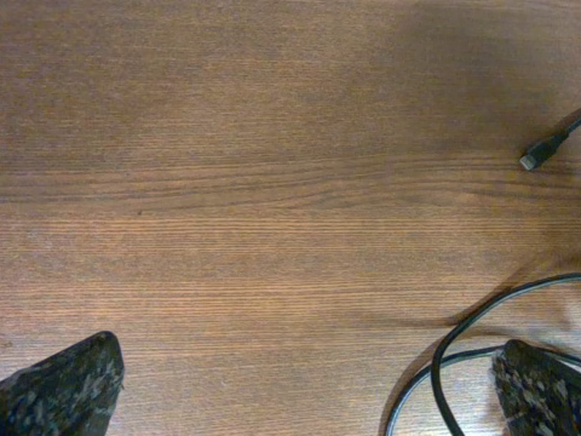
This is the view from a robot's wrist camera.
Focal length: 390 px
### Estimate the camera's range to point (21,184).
294 mm

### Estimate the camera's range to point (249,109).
306 mm

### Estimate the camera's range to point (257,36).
317 mm

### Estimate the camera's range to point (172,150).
300 mm

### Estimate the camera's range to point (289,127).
305 mm

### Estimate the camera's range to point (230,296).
284 mm

